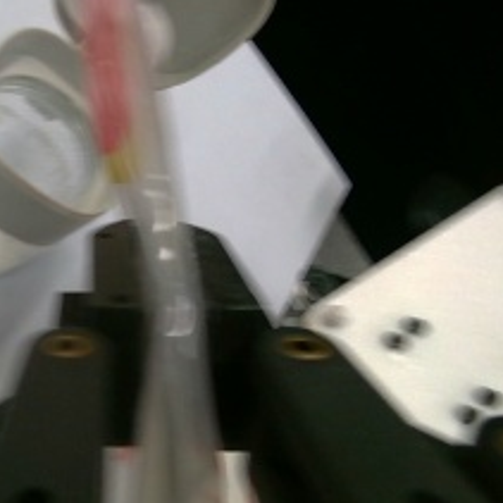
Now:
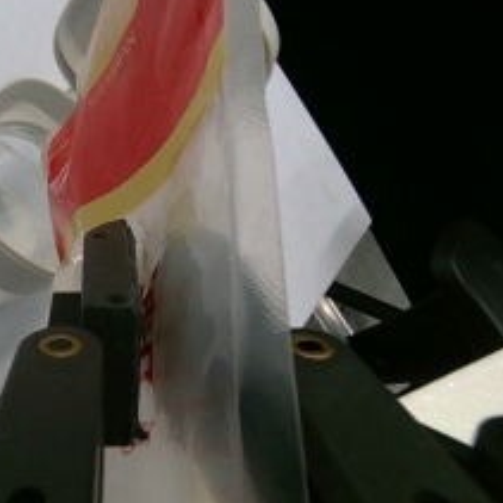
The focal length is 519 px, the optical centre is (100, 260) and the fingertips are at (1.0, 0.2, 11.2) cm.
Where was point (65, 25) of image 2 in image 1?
out of view
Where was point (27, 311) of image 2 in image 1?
[50, 265]
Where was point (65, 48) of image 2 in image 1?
out of view
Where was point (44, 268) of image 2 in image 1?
[72, 209]
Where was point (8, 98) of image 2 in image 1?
[12, 52]
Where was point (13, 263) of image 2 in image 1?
[38, 206]
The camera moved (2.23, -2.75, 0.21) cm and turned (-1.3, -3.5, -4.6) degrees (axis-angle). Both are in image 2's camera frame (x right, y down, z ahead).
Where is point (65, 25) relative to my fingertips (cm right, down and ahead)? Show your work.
Same point in image 1: out of view, so can't triangulate
Depth ≈ 20.1 cm
Right of the camera = (x − centre x) × depth ÷ focal length = (65 − 100) × 20.1 ÷ 519 = -1.4 cm
Down from the camera = (y − centre y) × depth ÷ focal length = (25 − 260) × 20.1 ÷ 519 = -9.1 cm
Offset = (right, down, depth) − fingertips = (-1.4, -9.1, 20.1) − (1.0, 0.2, 11.2) = (-2.4, -9.3, 8.9) cm
Between the fingers? no
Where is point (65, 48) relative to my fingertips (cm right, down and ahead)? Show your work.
Same point in image 1: out of view, so can't triangulate
Depth ≈ 20.8 cm
Right of the camera = (x − centre x) × depth ÷ focal length = (65 − 100) × 20.8 ÷ 519 = -1.4 cm
Down from the camera = (y − centre y) × depth ÷ focal length = (48 − 260) × 20.8 ÷ 519 = -8.5 cm
Offset = (right, down, depth) − fingertips = (-1.4, -8.5, 20.8) − (1.0, 0.2, 11.2) = (-2.4, -8.7, 9.6) cm
Between the fingers? no
